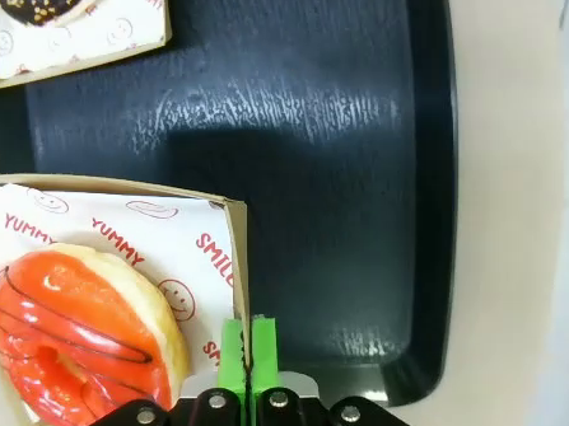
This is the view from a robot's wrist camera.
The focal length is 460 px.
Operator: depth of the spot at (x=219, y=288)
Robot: about 14.7 cm
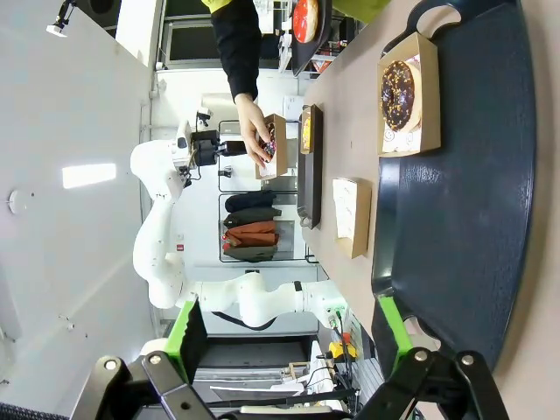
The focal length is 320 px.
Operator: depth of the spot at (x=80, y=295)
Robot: about 228.7 cm
